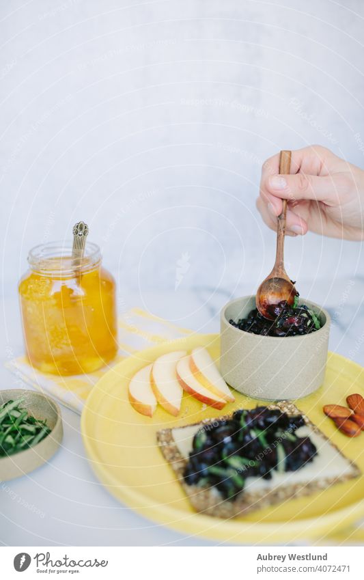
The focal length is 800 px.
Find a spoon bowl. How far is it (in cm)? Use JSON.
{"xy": [274, 296], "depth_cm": 73.5}
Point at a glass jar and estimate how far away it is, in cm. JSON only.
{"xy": [68, 309], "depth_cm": 75.1}
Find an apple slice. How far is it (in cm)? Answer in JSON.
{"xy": [167, 382], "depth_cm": 71.5}
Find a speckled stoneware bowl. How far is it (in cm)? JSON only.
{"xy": [272, 356], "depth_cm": 67.9}
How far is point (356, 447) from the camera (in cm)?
63.8
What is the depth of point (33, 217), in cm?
103.6
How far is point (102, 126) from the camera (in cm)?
102.2
